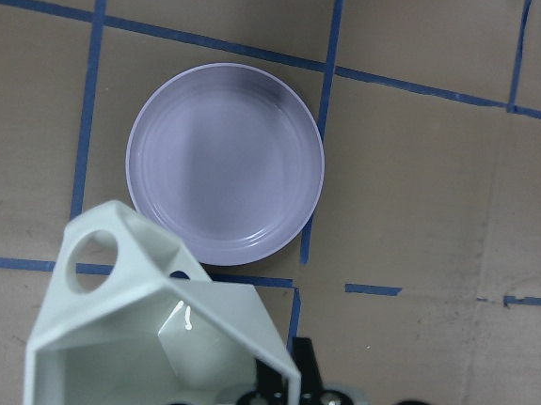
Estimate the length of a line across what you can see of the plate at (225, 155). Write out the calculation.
Real size ~ 19.8 cm
Edge pixels: (150, 96), (304, 223)
Size in the image = sqrt((304 - 150)**2 + (223 - 96)**2) = 200 px
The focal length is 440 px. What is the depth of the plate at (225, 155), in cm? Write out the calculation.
Depth = focal length * real size / size in the image = 440 * 19.8 / 200 = 43.6 cm
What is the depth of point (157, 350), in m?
0.204
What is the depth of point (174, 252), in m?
0.217
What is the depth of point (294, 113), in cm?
45.0
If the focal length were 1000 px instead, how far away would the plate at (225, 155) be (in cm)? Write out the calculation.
Depth = focal length * real size / size in the image = 1000 * 19.8 / 200 = 99.0 cm
